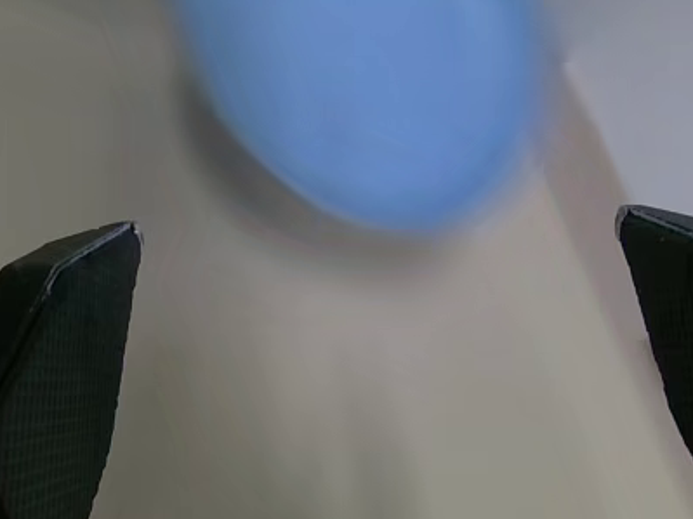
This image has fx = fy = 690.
Input: Of the spot at pixel (65,332) and the spot at pixel (395,483), which has the smaller depth?
A. the spot at pixel (65,332)
B. the spot at pixel (395,483)
Output: A.
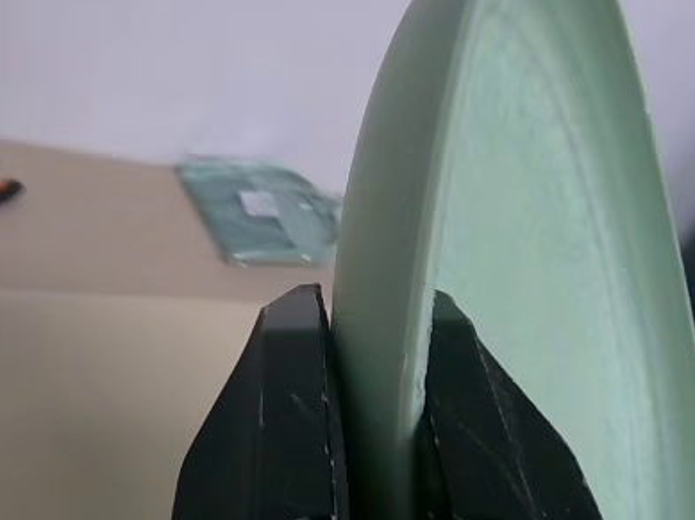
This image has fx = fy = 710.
Input: Of the spot at pixel (626,320) and the spot at pixel (209,263), which has the smaller depth?
A. the spot at pixel (626,320)
B. the spot at pixel (209,263)
Output: A.
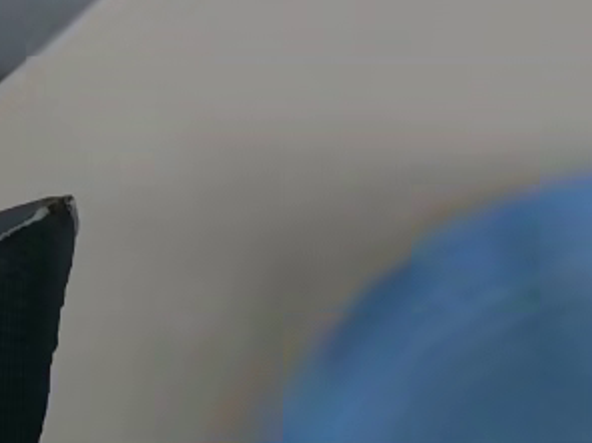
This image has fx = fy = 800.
Input: Of the spot at pixel (45,301) and the spot at pixel (454,425), which has the smaller depth?
A. the spot at pixel (45,301)
B. the spot at pixel (454,425)
Output: A.
